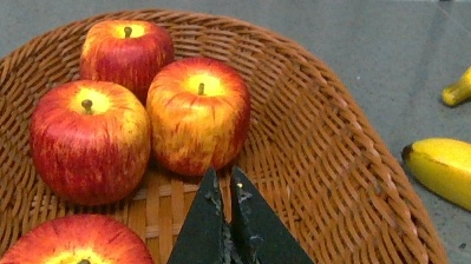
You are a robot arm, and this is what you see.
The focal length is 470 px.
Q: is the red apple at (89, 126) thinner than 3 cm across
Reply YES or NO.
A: NO
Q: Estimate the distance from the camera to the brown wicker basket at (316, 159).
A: 28.7 cm
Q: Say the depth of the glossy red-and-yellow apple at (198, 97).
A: 28.1 cm
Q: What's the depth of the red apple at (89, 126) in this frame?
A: 25.2 cm
